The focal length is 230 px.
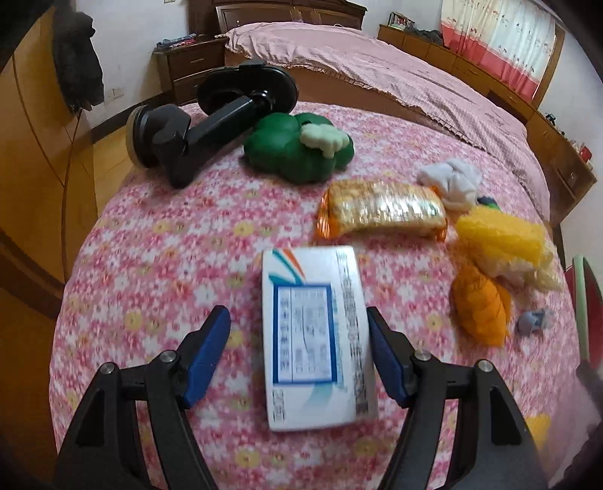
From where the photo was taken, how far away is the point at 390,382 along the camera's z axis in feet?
0.236

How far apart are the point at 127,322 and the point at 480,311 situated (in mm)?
213

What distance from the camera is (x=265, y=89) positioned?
183 millimetres

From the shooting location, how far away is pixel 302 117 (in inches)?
7.56

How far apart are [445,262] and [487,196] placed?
0.415 ft

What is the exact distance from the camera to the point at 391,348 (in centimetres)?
7.9

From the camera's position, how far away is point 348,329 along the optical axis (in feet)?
0.323

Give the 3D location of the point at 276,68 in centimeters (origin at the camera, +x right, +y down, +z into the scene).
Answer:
(-2.1, -17.5, 17.4)

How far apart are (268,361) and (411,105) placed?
0.871 meters

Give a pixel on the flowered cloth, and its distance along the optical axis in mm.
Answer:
(158, 264), 125 mm

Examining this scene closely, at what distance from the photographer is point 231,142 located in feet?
0.647

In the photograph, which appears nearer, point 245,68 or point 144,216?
point 144,216

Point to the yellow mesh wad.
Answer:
[501,238]

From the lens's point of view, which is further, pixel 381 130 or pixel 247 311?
pixel 381 130

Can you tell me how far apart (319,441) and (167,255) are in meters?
0.137

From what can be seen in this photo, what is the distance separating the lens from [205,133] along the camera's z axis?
14.8cm

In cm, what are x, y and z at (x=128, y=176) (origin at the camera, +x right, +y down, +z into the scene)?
(-15.9, -6.8, 16.5)

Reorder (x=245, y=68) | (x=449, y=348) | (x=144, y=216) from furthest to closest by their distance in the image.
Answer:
(x=245, y=68) > (x=144, y=216) > (x=449, y=348)

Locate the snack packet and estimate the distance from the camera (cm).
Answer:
(381, 213), 14.1 cm

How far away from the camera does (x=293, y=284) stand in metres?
0.108
